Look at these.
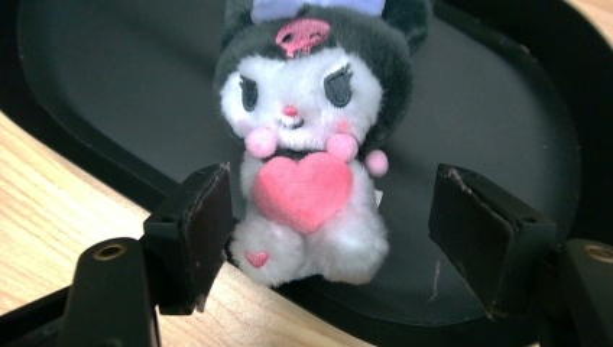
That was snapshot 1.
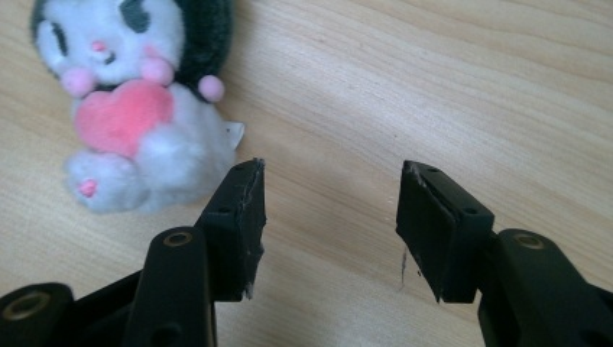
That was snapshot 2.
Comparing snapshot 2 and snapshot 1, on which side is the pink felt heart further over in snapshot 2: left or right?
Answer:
left
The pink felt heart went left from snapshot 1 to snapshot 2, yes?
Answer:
yes
